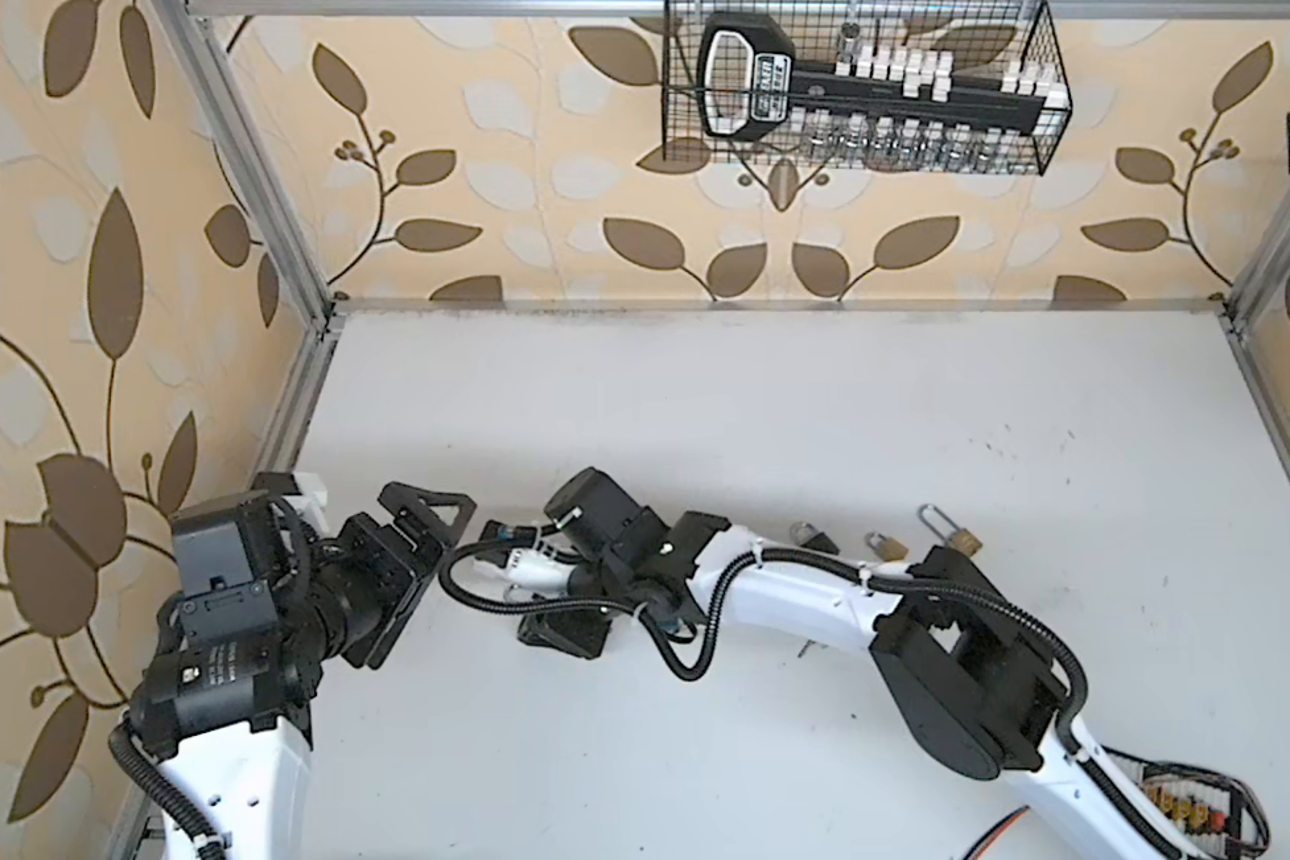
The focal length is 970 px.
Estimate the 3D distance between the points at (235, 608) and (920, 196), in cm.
85.5
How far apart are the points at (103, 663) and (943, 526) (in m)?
0.806
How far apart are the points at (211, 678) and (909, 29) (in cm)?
82.4
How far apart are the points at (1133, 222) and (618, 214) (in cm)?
61.5
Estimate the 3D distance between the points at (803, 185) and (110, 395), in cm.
73.9
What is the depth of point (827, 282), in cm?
123.8
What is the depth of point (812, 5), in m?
0.933
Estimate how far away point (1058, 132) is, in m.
0.865
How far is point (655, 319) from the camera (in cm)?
122.8
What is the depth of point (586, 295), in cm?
127.0
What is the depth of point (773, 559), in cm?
69.4
